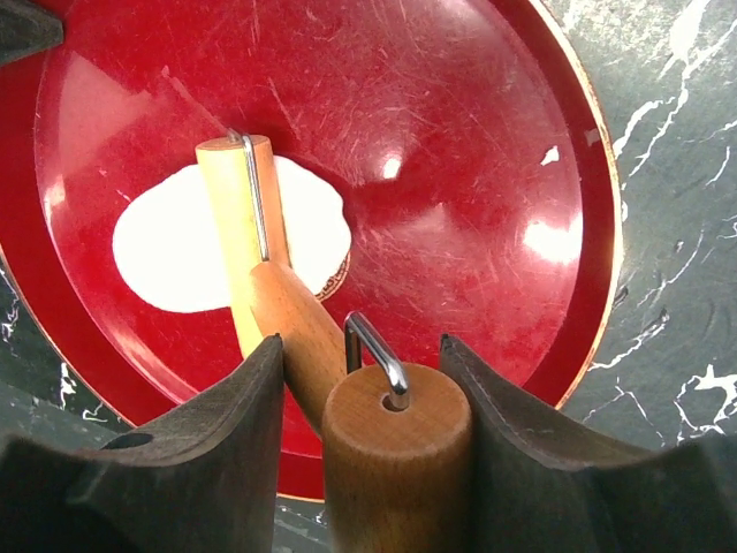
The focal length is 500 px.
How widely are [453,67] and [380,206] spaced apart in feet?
0.219

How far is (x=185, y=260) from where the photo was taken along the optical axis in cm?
23.9

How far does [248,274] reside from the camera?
20.9 centimetres

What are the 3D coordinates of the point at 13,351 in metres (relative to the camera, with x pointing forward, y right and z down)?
(0.339, -0.241, 0.051)

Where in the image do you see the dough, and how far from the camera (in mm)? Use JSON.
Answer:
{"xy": [164, 248], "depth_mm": 237}

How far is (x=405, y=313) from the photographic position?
0.825ft

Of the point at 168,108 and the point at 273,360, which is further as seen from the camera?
the point at 168,108

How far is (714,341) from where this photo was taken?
0.223m

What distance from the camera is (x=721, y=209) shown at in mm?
200

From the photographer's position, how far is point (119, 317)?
29.8cm

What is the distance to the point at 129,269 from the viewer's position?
240 millimetres

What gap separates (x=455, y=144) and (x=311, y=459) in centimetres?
20.5

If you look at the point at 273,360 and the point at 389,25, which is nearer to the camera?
the point at 273,360

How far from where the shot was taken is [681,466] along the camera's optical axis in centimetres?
3.7

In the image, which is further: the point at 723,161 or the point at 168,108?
the point at 168,108

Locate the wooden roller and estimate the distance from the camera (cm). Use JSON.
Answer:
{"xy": [293, 328], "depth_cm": 15.5}

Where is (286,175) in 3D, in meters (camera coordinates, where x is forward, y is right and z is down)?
(0.226, -0.037, -0.045)

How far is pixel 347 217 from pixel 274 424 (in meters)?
0.140

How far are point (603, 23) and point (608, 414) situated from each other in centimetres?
18.2
